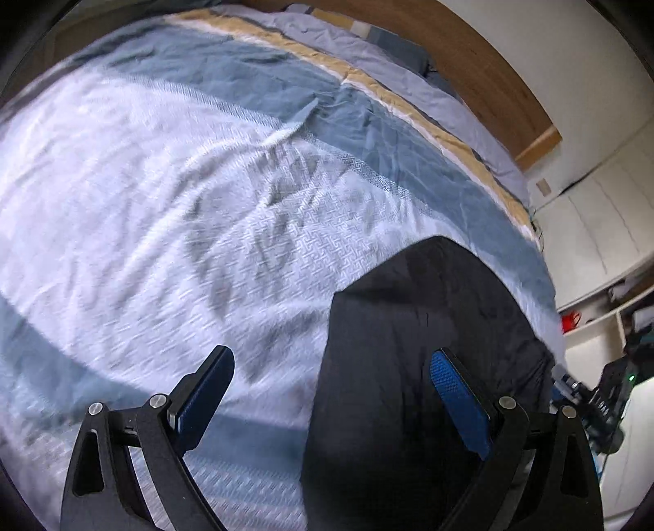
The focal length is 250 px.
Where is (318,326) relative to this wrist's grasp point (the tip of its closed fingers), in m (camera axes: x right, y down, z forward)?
(-0.010, 0.004, 0.066)

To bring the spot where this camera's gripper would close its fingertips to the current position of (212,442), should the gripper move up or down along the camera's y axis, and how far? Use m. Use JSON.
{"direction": "down", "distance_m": 0.072}

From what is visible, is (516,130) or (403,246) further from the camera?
(516,130)

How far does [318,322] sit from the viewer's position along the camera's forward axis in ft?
0.649

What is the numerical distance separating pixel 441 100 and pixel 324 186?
2.846 feet

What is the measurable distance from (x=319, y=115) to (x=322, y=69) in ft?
0.968

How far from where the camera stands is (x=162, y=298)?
0.476 ft

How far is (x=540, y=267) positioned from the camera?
2.357 ft

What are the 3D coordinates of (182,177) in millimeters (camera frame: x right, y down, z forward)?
(-136, -91, 187)

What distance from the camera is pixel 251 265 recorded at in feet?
0.621

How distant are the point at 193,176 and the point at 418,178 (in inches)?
14.42

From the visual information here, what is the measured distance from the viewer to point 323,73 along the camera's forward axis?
0.456 metres

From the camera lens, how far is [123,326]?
12.2cm

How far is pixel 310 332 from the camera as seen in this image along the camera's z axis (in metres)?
0.191

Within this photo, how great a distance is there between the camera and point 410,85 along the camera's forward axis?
2.290ft

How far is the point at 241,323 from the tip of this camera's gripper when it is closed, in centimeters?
7.3

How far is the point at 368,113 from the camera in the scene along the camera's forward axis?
1.432 ft

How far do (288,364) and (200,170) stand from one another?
191 mm

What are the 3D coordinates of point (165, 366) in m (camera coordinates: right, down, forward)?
(-0.107, 0.058, 0.129)

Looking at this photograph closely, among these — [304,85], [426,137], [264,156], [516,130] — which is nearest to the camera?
[264,156]

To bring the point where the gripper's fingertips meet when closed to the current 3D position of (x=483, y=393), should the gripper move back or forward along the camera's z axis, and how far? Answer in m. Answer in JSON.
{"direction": "back", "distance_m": 0.059}

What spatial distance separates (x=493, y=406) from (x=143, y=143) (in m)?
0.328

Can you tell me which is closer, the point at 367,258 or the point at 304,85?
the point at 367,258

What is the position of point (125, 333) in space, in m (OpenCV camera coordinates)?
(-0.136, 0.037, 0.122)

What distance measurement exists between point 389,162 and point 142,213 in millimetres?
360

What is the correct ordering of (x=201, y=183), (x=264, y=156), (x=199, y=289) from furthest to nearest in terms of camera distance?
(x=264, y=156)
(x=201, y=183)
(x=199, y=289)
